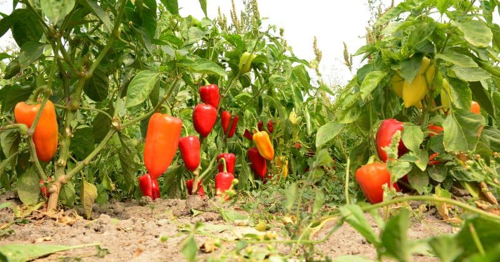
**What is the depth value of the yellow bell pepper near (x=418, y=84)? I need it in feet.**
4 feet

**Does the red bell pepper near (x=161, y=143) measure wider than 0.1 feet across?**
Yes

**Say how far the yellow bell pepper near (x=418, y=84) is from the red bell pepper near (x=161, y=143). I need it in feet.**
2 feet

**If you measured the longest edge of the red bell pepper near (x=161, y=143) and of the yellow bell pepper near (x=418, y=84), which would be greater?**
The red bell pepper

